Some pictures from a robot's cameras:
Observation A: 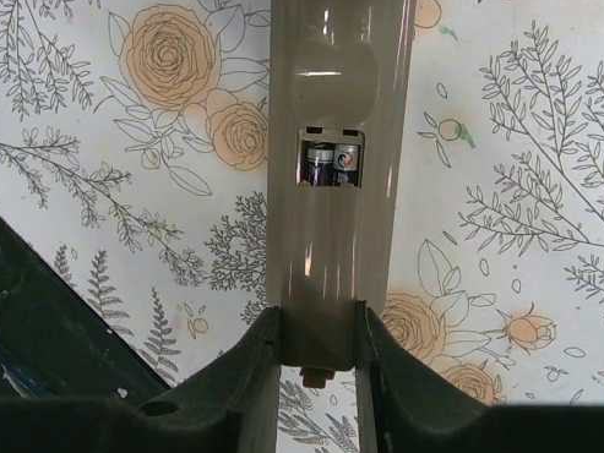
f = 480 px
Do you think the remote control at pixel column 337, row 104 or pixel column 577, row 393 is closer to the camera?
remote control at pixel column 337, row 104
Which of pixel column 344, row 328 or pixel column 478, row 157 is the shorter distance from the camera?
pixel column 344, row 328
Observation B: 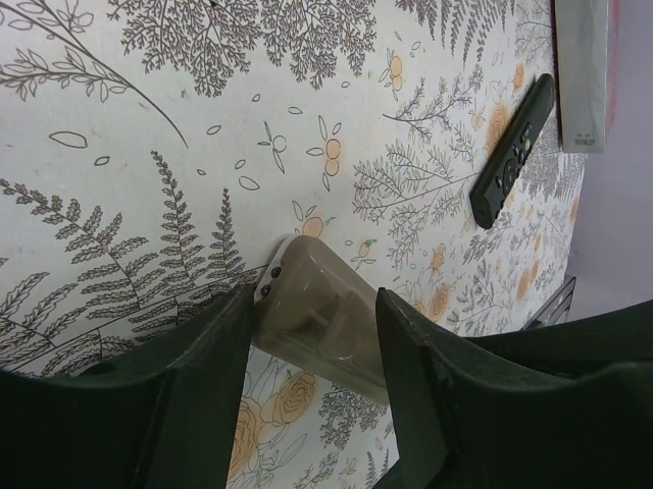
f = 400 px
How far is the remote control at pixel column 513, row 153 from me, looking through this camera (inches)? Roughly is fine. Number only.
12
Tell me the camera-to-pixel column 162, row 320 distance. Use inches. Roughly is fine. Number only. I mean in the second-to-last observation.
9
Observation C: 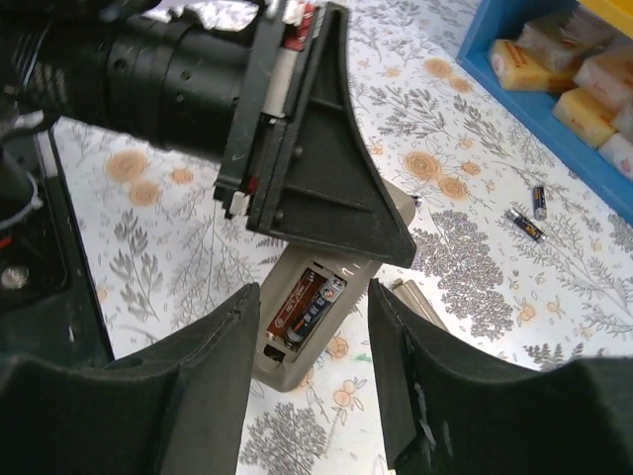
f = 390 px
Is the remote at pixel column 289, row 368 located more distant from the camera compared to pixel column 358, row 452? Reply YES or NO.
NO.
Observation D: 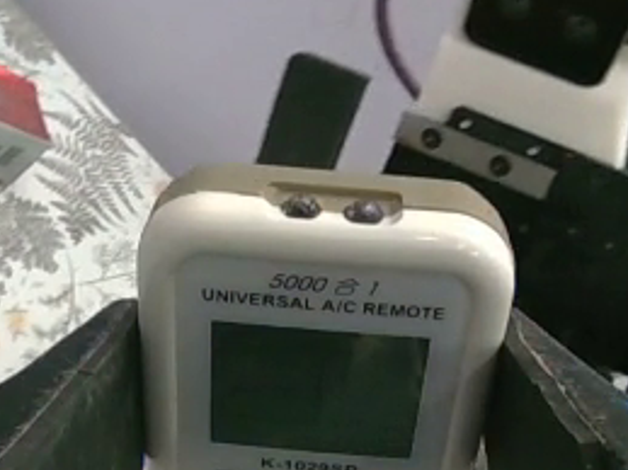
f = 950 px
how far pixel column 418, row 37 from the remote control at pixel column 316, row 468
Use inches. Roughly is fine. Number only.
25
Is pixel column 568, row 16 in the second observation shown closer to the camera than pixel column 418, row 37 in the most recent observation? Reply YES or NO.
YES.
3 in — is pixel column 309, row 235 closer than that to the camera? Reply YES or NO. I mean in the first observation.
NO.
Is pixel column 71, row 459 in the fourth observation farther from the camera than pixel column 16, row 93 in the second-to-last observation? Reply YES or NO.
NO.
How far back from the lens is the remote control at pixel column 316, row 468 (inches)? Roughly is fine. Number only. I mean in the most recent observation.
5
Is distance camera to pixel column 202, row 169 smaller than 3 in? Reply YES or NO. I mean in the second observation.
NO.
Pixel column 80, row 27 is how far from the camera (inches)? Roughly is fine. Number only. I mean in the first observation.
8
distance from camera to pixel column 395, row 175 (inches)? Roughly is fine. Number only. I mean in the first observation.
7
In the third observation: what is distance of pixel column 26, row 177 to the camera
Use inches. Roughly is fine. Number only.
13
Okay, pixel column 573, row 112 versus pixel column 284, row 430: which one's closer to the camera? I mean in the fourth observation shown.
pixel column 284, row 430
